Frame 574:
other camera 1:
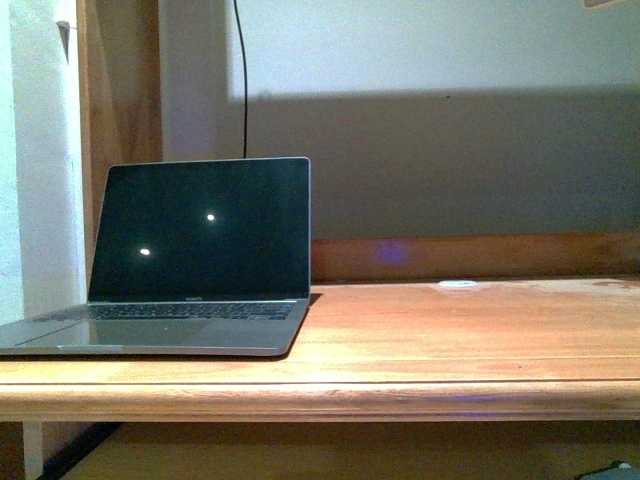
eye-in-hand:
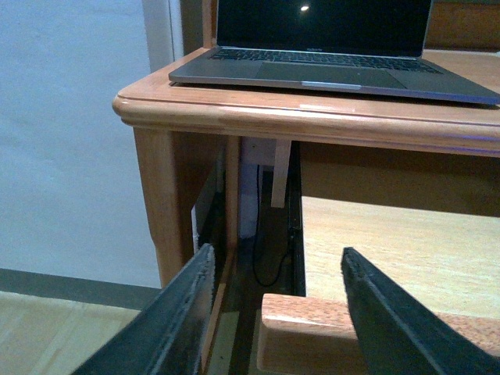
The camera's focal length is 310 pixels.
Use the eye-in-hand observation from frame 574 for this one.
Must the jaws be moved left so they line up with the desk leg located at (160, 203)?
yes

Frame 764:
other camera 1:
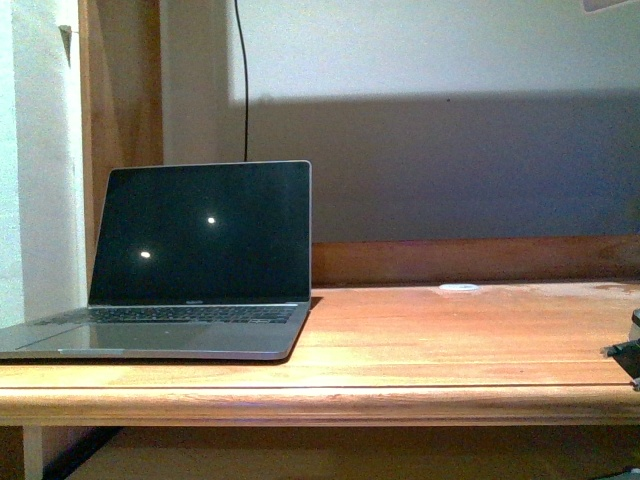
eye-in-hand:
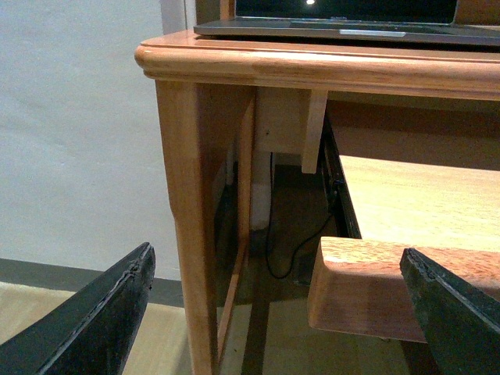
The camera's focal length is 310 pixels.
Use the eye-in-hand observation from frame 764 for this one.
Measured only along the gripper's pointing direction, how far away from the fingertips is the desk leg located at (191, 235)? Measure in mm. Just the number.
211

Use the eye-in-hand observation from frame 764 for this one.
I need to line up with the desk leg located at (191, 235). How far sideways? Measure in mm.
76 to the left

